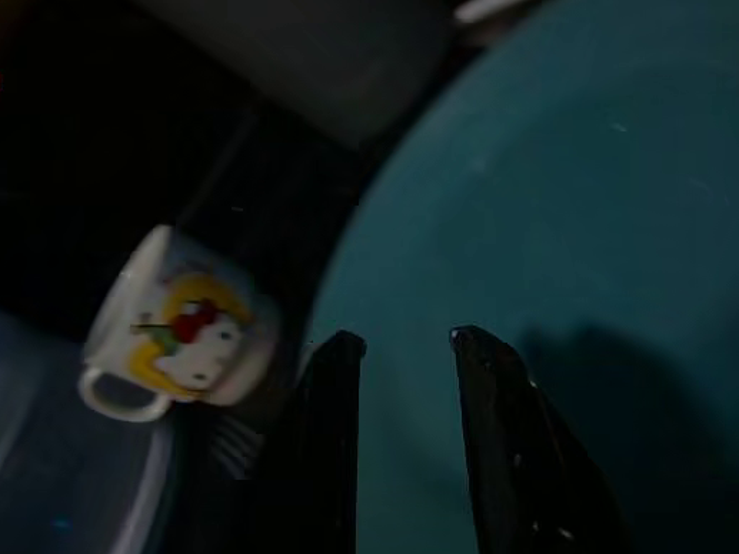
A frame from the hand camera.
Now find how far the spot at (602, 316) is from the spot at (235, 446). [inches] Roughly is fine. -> 8
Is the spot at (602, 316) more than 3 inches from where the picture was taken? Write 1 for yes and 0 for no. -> 1
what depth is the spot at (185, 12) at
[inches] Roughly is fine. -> 12
